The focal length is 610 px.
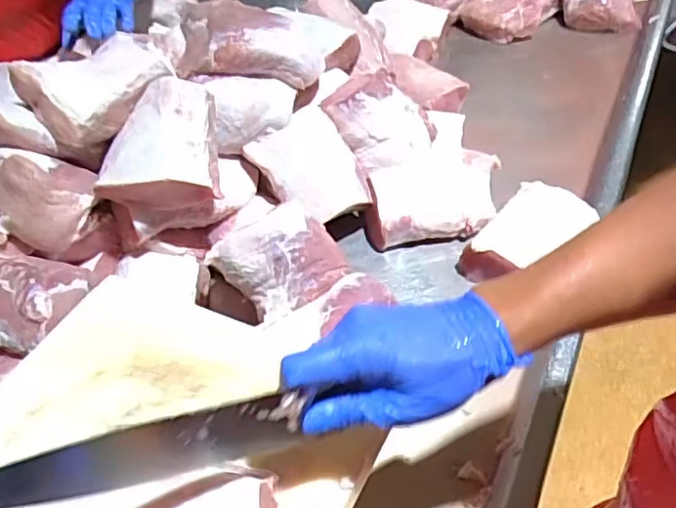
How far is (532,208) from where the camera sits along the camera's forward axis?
2.579ft

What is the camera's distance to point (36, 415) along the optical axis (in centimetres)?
47.7

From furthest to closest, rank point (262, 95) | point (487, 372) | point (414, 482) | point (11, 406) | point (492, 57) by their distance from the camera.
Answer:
point (492, 57)
point (262, 95)
point (414, 482)
point (11, 406)
point (487, 372)

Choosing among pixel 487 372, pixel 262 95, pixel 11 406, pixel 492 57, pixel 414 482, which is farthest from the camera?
pixel 492 57

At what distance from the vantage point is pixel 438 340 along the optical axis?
0.361 m

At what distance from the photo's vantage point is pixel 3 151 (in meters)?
0.693

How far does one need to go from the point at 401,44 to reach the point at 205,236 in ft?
2.325

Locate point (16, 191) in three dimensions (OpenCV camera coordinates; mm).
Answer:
(-355, -68, 677)

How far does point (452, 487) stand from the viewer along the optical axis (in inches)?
23.19

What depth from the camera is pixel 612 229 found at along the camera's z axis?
387 mm

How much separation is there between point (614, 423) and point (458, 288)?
899 mm

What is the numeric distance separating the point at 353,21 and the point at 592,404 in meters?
1.023

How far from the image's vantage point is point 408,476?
60.5cm

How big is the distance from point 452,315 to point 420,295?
0.383 metres

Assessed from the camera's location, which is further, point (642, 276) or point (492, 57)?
point (492, 57)

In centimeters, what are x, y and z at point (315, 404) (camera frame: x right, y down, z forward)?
(-1.4, 9.0, 36.6)

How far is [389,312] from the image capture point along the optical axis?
1.249 feet

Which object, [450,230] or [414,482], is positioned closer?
[414,482]

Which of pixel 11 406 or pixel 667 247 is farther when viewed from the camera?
pixel 11 406

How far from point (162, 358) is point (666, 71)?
1.340 meters

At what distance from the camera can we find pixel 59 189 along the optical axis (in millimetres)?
696

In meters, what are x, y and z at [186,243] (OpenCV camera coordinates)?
(-0.193, -0.013, 0.778)

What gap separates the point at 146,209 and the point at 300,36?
317 mm
